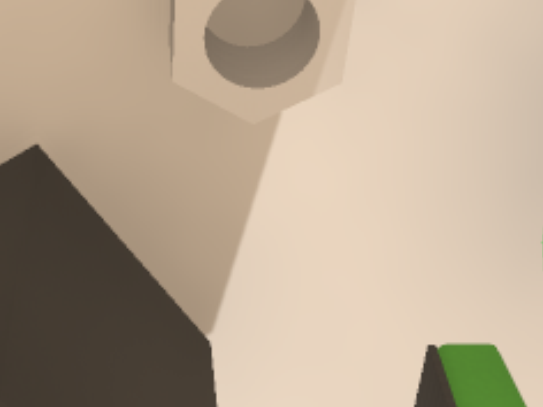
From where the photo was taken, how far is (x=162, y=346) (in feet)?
0.525

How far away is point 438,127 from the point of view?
0.527ft

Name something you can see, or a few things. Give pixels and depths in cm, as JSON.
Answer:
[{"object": "nut", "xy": [281, 58], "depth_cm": 14.1}]

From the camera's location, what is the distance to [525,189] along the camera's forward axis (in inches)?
6.76

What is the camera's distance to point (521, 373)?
20.4 centimetres

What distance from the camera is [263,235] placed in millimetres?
171

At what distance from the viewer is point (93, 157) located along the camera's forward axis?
0.155 m

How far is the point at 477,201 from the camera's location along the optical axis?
172mm

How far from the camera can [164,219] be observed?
6.51 inches
